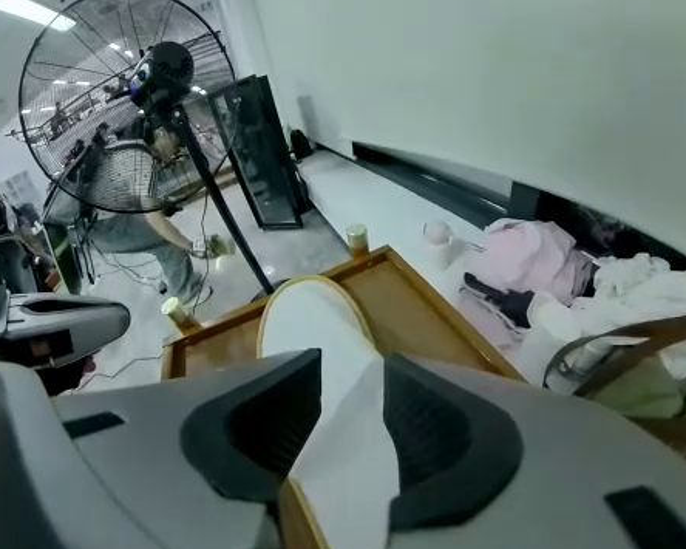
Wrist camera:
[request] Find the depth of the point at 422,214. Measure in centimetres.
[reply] 81.7
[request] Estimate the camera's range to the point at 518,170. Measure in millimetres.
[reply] 393
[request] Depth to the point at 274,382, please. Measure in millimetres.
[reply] 79
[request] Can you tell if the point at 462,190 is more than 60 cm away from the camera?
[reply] yes
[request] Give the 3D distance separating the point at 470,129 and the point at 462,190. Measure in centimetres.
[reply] 36.6
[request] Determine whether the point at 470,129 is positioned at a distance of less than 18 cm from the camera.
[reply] no
